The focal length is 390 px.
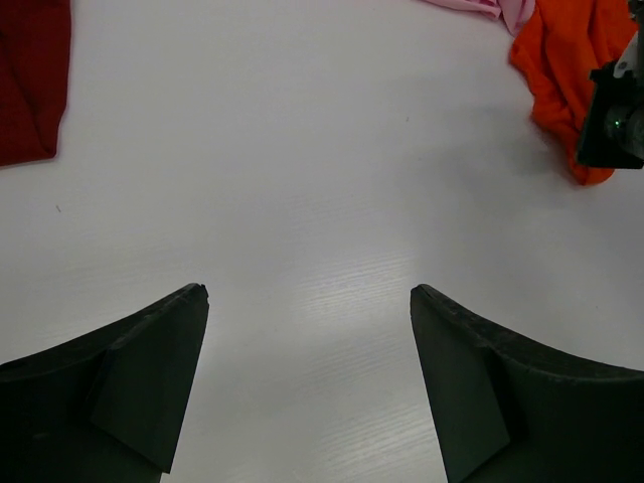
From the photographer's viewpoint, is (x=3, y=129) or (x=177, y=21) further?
(x=177, y=21)

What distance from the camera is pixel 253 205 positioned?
1.258 feet

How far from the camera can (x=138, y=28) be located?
400mm

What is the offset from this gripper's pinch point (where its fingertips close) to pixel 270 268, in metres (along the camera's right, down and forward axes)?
(-0.046, 0.004, 0.223)

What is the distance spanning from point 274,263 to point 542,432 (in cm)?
32.3

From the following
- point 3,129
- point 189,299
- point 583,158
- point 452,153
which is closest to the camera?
point 189,299

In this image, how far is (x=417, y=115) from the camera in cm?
46.1

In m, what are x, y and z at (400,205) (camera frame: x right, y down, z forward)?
(0.082, -0.045, 0.424)

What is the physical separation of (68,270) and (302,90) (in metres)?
0.289

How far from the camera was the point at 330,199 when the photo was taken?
0.405 meters

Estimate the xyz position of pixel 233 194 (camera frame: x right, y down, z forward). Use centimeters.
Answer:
(-8.8, -5.1, 38.1)

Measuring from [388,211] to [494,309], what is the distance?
0.154 meters

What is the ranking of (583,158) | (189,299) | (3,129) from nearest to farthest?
(189,299), (3,129), (583,158)

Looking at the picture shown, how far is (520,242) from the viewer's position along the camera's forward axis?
451mm

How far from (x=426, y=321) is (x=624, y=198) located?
529 millimetres

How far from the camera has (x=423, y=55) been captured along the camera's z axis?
486 mm

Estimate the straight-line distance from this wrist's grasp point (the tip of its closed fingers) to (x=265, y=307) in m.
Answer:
0.221

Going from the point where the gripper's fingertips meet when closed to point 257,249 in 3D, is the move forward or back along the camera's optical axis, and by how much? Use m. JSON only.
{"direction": "forward", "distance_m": 0.224}

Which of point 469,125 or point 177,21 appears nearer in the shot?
point 177,21

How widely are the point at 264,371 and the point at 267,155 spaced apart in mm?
210

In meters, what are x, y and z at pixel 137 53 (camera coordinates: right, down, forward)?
(-0.189, -0.195, 0.393)

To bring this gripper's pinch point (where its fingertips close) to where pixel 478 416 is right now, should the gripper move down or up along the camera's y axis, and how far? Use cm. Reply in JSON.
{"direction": "down", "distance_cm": 2.1}

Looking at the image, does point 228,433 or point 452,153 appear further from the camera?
point 452,153

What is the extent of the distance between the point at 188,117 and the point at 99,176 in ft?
0.334

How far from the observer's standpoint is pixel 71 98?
36.6 centimetres

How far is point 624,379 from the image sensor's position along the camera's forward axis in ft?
0.148

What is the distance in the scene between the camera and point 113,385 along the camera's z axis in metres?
0.085
